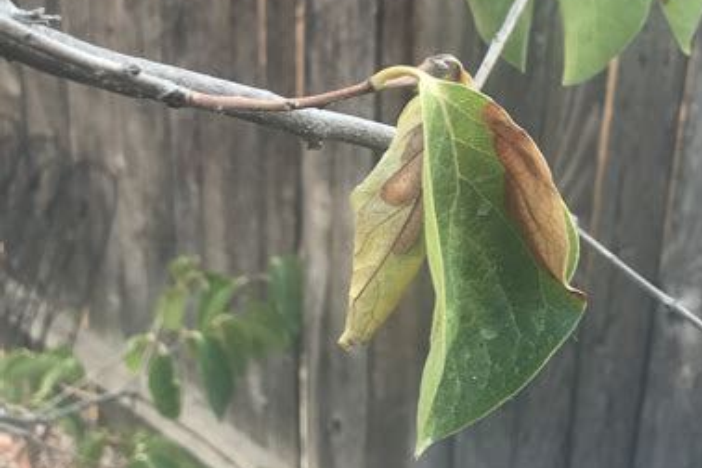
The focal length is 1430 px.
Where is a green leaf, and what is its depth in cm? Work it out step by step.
Pixel: (487, 259)
Opposite edges: (483, 95), (491, 411)
Size in pixels = √((491 − 483)² + (411 − 95)²) = 316 px
Real size ≈ 7.3 cm
Distance = focal length × real size ÷ size in pixels = 1430 × 7.3 ÷ 316 = 33.0 cm
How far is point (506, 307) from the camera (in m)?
0.330
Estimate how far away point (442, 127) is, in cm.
32.8
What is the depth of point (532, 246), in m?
0.335
